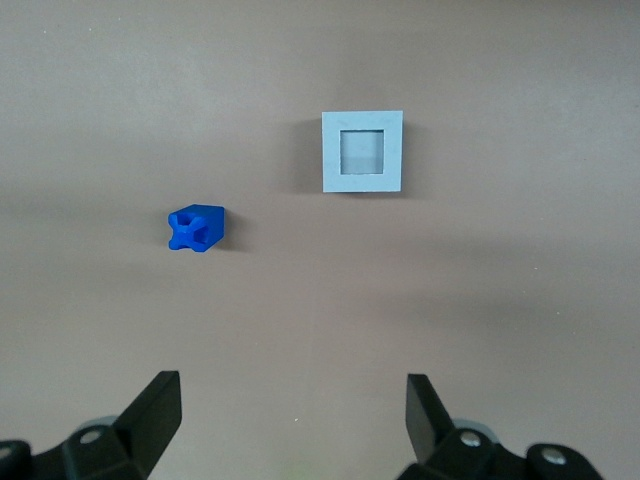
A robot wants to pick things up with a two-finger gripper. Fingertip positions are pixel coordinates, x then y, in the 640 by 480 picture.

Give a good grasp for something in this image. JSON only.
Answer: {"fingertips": [[189, 255], [196, 203]]}

